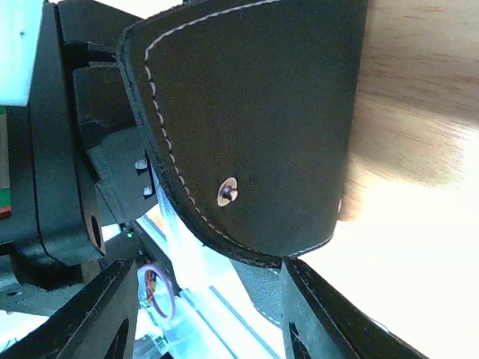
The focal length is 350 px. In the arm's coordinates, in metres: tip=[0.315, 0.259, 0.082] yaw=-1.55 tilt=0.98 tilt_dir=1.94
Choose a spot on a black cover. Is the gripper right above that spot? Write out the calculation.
Black cover: at (239, 77)
Where the gripper would land: (277, 231)
Error right in the image: about -0.014 m
Error up in the image: about 0.047 m
Image right, in the arm's axes = (cos(yaw), sin(yaw)) = (cos(-1.55), sin(-1.55)) = (0.021, -1.000)
Image up, in the arm's axes = (-sin(yaw), cos(yaw)) = (1.000, 0.021)
Move = error right * image right + error up * image up = -0.014 * (0.021, -1.000) + 0.047 * (1.000, 0.021) = (0.047, 0.015) m
New position = tip + move = (0.315, 0.259) + (0.047, 0.015) = (0.362, 0.274) m
Length of the move = sqrt(0.047^2 + 0.015^2) = 0.049 m
Lined up (within 0.02 m)? 0.049 >= 0.02, so no
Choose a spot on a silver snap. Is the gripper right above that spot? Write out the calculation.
Silver snap: at (228, 194)
Where the gripper would land: (277, 231)
Error right in the image: about -0.007 m
Error up in the image: about 0.020 m
Image right, in the arm's axes = (cos(yaw), sin(yaw)) = (cos(-1.55), sin(-1.55)) = (0.021, -1.000)
Image up, in the arm's axes = (-sin(yaw), cos(yaw)) = (1.000, 0.021)
Move = error right * image right + error up * image up = -0.007 * (0.021, -1.000) + 0.020 * (1.000, 0.021) = (0.020, 0.007) m
New position = tip + move = (0.315, 0.259) + (0.020, 0.007) = (0.335, 0.266) m
Length of the move = sqrt(0.020^2 + 0.007^2) = 0.021 m
Lined up (within 0.02 m)? 0.021 >= 0.02, so no
